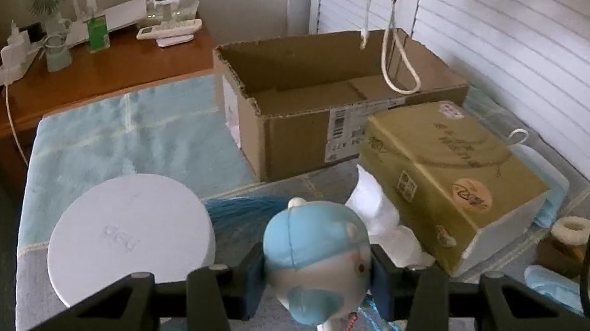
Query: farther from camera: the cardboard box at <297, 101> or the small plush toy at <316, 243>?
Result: cardboard box
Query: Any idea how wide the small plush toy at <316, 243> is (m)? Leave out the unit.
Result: 0.038
